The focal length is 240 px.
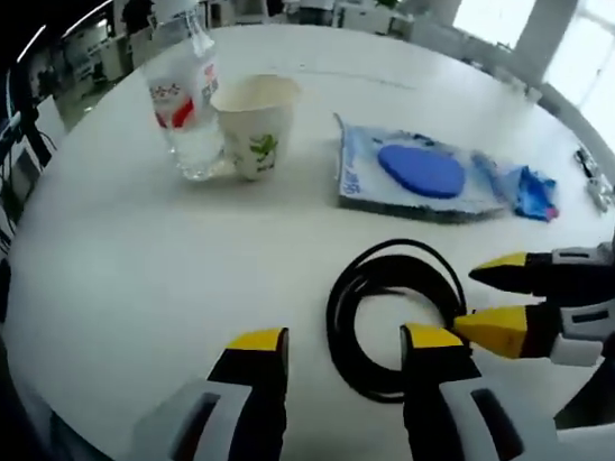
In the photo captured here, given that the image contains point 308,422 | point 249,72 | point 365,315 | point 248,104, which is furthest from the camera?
point 249,72

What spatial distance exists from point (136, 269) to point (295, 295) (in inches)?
5.42

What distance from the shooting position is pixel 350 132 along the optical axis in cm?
23.2

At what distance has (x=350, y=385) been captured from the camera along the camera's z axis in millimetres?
129

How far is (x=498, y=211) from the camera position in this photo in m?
0.220

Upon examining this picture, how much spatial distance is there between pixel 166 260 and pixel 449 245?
24.6 centimetres

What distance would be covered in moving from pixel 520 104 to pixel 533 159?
0.531 meters

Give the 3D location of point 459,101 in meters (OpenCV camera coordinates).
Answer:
(0.321, -0.284, 0.385)

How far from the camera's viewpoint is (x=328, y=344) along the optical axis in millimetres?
144

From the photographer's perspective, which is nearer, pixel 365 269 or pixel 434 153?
pixel 365 269

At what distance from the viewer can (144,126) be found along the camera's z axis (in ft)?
0.876

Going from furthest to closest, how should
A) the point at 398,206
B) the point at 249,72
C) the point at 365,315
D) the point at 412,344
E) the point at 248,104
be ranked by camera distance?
the point at 249,72 → the point at 398,206 → the point at 248,104 → the point at 365,315 → the point at 412,344

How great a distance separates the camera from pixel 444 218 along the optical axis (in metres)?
0.207

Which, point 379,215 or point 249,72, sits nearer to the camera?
point 379,215

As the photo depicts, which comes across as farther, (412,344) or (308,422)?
(308,422)

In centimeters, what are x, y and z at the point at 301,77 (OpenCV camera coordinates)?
(-1.8, -26.1, 35.0)

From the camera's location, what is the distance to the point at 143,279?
0.158m

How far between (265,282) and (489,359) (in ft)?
0.640

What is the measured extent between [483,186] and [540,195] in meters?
0.154

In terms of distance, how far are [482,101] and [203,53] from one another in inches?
25.08

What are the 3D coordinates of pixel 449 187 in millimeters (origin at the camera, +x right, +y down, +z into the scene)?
(148, -45, 216)

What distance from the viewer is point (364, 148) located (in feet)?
0.768

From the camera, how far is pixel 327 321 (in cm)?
14.8
